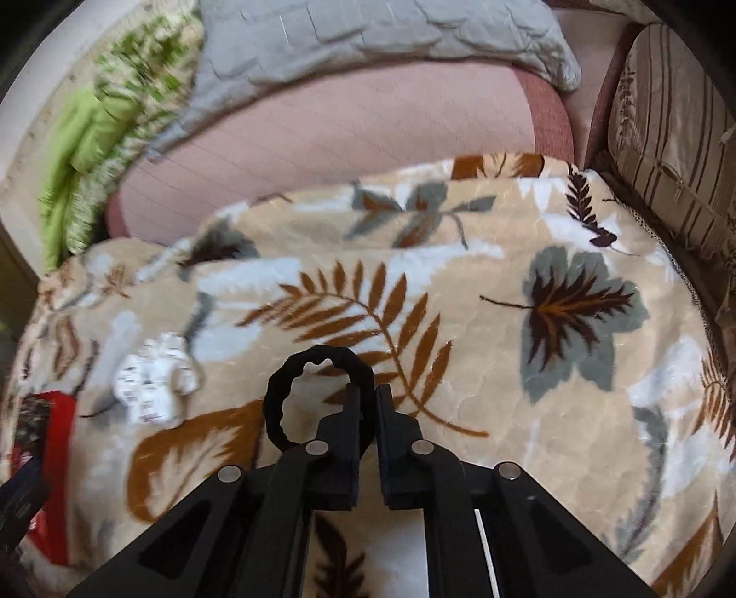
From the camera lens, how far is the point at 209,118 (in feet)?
0.854

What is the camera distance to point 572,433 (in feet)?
0.410

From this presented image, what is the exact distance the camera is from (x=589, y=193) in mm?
258

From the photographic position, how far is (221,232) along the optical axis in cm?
30.3

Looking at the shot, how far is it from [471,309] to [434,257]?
2.48 inches

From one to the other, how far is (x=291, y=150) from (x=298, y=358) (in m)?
0.282

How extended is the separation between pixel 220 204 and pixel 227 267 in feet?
0.386

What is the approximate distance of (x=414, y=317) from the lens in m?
0.203

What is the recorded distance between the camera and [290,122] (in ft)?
0.910

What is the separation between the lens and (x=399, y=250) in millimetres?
248

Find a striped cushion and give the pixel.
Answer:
(667,138)

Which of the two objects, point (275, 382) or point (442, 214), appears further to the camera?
point (442, 214)

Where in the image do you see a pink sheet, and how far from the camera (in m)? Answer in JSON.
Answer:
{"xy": [322, 138], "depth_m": 0.288}

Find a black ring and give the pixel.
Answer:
(313, 396)

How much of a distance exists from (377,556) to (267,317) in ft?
0.639

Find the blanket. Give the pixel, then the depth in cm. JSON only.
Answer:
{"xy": [460, 322], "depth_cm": 19.3}

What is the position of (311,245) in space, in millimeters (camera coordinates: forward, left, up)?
(270, 50, 72)

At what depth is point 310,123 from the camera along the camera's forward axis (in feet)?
0.916

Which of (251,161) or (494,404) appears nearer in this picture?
(494,404)

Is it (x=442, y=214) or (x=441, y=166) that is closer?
(x=442, y=214)

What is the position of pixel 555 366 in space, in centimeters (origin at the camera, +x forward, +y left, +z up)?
(15.1, -12.6, -3.1)
